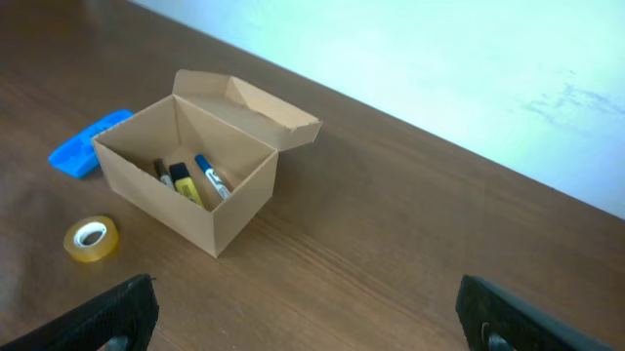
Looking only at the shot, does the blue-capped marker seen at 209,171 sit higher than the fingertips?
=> Yes.
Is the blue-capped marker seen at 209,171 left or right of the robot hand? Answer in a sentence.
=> The blue-capped marker seen at 209,171 lies to the gripper's left.
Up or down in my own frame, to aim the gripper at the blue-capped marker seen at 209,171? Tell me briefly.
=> You'd move down.
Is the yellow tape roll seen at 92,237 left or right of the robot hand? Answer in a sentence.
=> The yellow tape roll seen at 92,237 lies to the gripper's left.
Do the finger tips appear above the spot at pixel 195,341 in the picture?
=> Yes.
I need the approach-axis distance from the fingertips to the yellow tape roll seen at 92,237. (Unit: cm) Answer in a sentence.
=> Moving straight along its axis, the tool tip reaches the level of the yellow tape roll seen at 92,237 after 26.2 centimetres.
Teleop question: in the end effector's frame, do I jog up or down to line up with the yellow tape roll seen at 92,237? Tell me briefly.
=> Move the gripper down.
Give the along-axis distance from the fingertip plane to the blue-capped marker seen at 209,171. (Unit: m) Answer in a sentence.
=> To be level with the blue-capped marker seen at 209,171, the gripper must still advance 0.381 metres.
